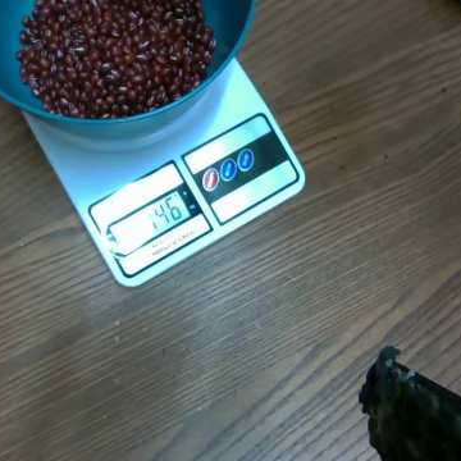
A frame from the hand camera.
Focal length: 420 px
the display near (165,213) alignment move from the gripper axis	0.6 cm left, 4.3 cm down
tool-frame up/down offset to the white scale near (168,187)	2.7 cm down
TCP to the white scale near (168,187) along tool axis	20.1 cm
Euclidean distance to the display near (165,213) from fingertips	19.8 cm
